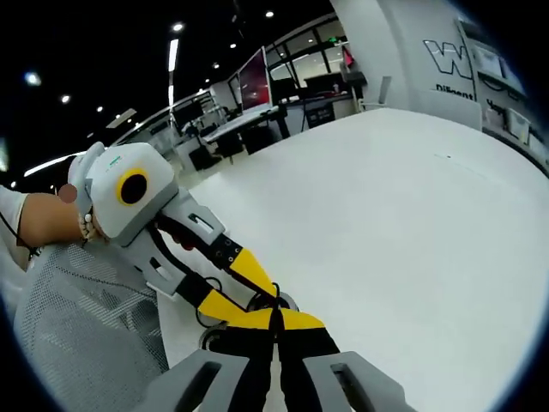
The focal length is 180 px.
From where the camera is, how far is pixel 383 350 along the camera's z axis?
92 mm

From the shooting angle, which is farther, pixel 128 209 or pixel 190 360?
pixel 128 209

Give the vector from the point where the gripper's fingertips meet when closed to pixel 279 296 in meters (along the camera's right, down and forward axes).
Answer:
(-0.002, 0.002, 0.014)

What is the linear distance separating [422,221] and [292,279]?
168 millimetres

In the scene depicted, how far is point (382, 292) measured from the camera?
131 millimetres

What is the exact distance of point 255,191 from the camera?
1.092ft

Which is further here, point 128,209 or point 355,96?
point 355,96

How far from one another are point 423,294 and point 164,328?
0.27 m

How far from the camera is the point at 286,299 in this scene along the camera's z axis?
0.14m

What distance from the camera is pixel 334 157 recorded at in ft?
1.16

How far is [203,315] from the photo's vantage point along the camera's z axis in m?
0.16

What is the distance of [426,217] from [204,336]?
27.3cm

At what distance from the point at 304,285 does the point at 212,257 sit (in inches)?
3.48

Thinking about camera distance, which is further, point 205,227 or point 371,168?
point 371,168

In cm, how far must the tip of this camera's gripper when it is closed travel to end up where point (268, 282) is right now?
2.0

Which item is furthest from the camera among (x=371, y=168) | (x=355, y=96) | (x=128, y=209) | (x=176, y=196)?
(x=355, y=96)

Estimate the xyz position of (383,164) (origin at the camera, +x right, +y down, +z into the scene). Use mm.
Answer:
(198, -101, 284)

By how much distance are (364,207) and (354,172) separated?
0.314ft

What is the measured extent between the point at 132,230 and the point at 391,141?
0.51 meters

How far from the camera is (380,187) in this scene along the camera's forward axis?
9.38 inches

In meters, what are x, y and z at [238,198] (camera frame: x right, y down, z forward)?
(-0.071, -0.037, 0.331)

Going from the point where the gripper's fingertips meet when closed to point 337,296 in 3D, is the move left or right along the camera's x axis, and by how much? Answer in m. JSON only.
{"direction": "right", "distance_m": 0.049}

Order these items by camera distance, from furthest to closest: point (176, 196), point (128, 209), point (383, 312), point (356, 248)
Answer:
point (356, 248)
point (176, 196)
point (383, 312)
point (128, 209)

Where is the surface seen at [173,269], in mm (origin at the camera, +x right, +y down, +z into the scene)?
(-80, 39, 122)

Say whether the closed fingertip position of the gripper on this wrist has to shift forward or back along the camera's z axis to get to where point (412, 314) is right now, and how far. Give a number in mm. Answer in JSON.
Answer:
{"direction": "back", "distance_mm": 22}

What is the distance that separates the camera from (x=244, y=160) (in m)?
0.51

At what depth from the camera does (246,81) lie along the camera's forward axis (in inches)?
22.99
